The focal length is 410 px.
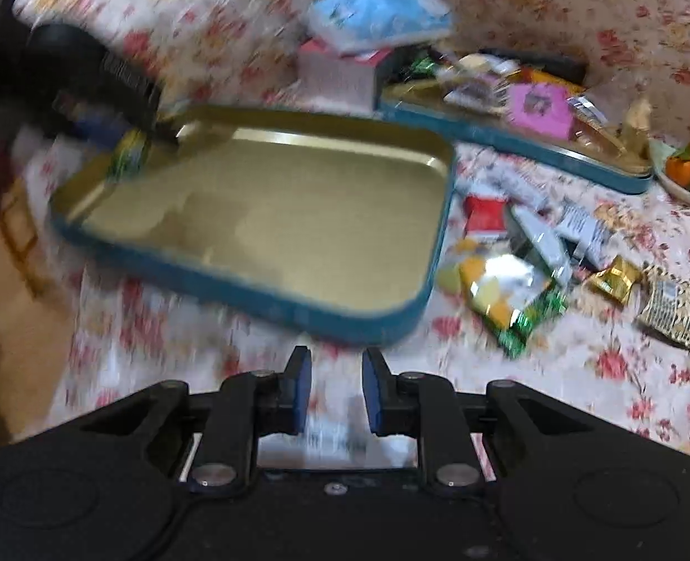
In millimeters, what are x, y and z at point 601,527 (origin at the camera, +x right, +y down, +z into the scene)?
(35, 34, 41)

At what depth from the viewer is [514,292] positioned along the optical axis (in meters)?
0.235

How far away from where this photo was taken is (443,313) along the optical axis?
0.250 meters

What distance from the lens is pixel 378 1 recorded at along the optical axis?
0.382m

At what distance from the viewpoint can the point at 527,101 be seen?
36.0cm

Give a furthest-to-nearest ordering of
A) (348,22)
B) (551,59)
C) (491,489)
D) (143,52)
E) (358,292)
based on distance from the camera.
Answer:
1. (551,59)
2. (348,22)
3. (143,52)
4. (358,292)
5. (491,489)

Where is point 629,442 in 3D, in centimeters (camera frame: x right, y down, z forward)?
(5.0, 3.0, 5.7)

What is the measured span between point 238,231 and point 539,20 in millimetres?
439

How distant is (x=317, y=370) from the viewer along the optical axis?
225 mm

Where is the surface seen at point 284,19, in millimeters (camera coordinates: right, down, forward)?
(-71, -305, 414)

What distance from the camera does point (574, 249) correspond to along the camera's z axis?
0.870 feet

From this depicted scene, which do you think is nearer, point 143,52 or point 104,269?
point 104,269

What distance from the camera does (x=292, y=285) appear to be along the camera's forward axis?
0.879ft

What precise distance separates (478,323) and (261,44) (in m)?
0.387

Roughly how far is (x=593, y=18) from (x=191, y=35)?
0.452 metres

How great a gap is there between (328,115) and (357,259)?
15.9cm

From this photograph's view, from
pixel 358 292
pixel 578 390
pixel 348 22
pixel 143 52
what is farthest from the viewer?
pixel 348 22

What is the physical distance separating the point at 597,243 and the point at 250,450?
283 mm

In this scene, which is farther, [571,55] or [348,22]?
[571,55]

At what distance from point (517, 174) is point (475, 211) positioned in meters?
0.066

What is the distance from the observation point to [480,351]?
231 mm

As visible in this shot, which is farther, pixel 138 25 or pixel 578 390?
pixel 138 25

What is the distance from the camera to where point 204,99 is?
413 millimetres
